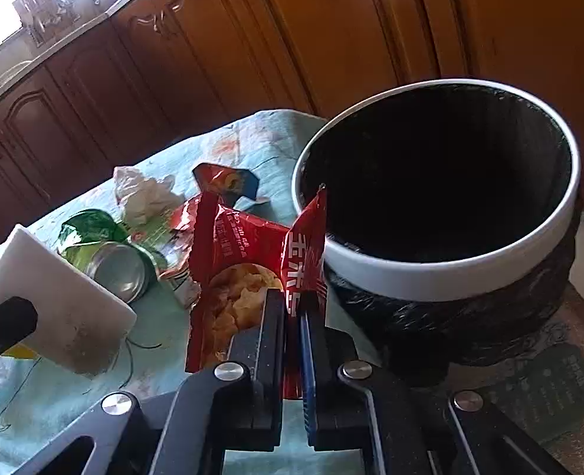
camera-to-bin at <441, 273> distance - 15.9 cm
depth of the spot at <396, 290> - 18.1 cm
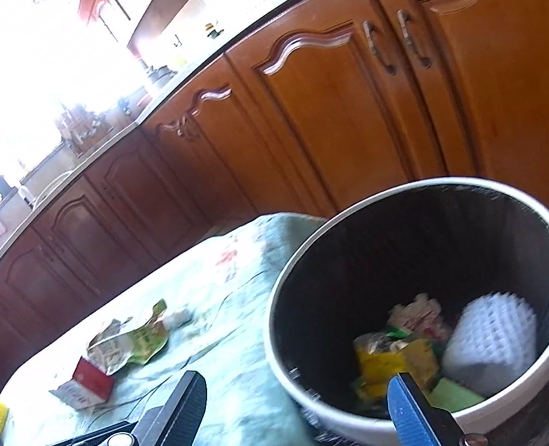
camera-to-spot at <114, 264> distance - 140.4 cm
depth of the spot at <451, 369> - 18.5 cm
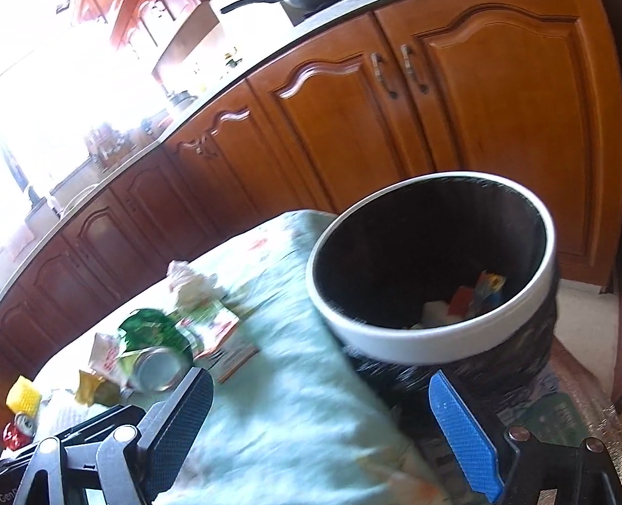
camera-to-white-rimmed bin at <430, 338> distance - 14.6 cm
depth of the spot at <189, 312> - 27.0 cm
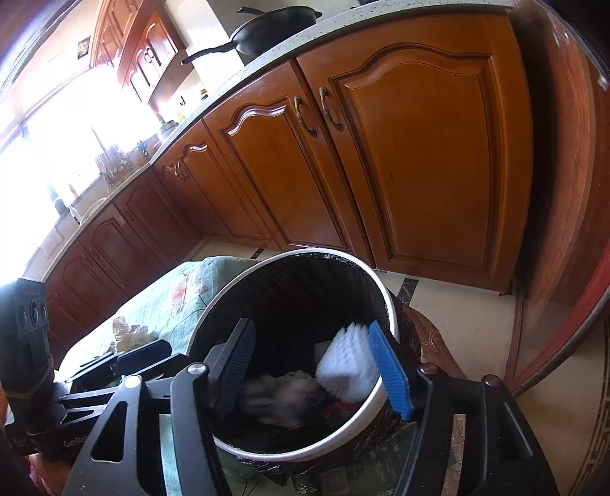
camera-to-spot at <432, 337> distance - 40.1 cm
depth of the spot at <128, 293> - 118.3 cm
